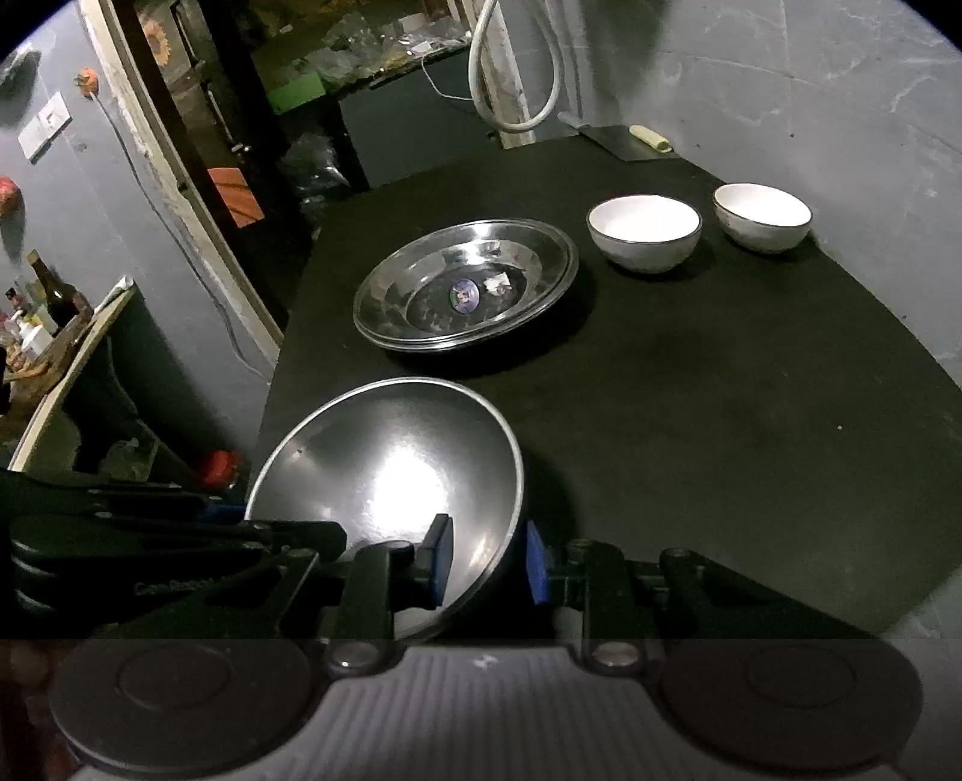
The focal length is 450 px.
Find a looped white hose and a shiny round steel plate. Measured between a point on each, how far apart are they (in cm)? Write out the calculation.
Looped white hose: at (475, 44), depth ≈ 54.7 cm
Shiny round steel plate: at (459, 286), depth ≈ 34.0 cm
Offset in the image plane ≈ 51.2 cm
Depth offset = 54.7 − 34.0 = 20.7 cm
Distance = √(offset in the image plane² + depth offset²) = √(51.2² + 20.7²) = 55.2 cm
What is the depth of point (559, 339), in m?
0.286
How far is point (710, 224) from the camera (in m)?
0.340
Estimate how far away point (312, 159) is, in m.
1.549
